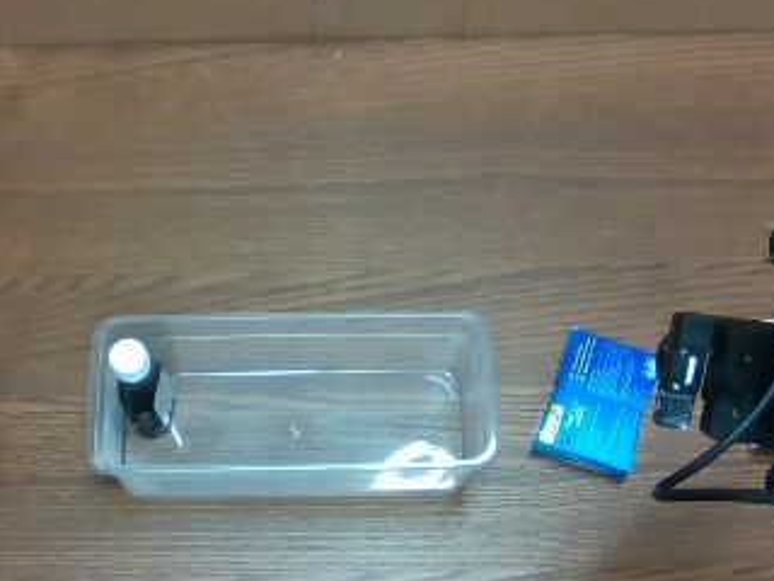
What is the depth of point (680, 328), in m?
0.63
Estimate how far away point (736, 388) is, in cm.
61.4
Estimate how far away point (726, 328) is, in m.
0.61
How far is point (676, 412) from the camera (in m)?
0.64
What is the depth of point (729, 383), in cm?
61.3
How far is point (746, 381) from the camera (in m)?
0.61
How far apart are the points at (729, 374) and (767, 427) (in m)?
0.04
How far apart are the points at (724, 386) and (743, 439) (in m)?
0.03
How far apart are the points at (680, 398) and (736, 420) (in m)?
0.03
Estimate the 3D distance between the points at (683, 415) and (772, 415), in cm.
5.9
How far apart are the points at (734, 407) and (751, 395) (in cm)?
1.1
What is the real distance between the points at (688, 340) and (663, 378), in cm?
2.6
